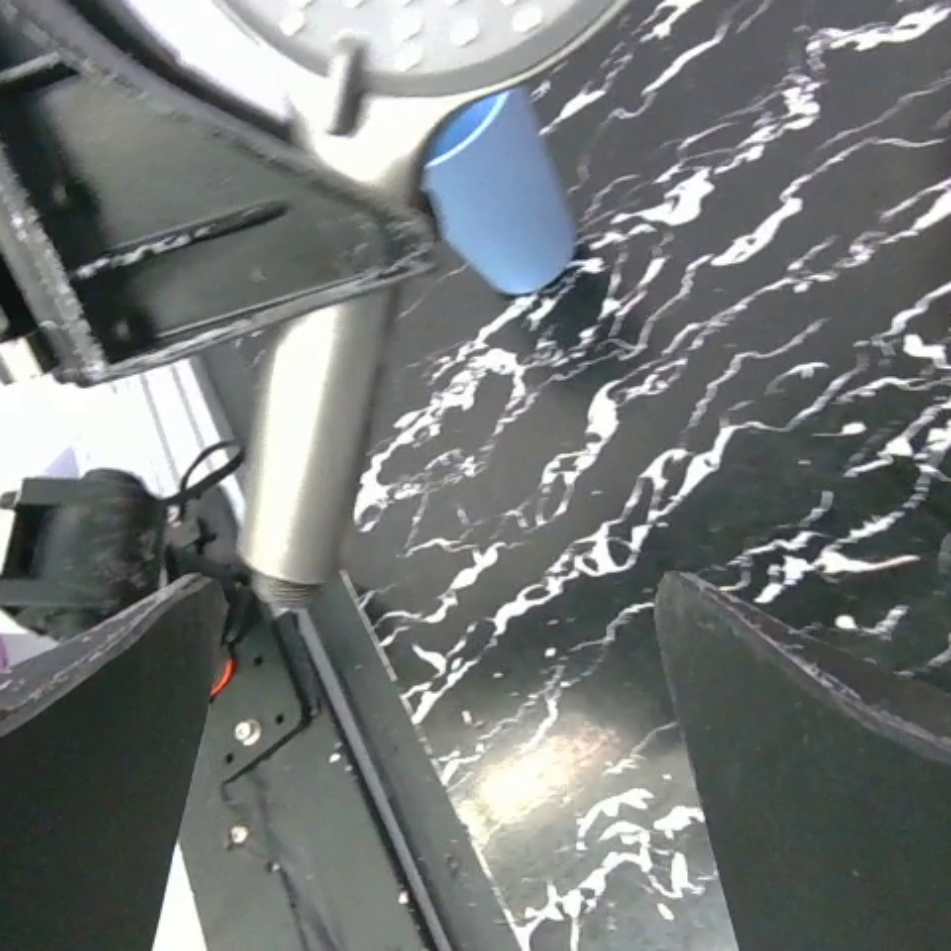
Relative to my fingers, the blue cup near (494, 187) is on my right.
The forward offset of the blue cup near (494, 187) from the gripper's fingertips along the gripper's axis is 29 cm.
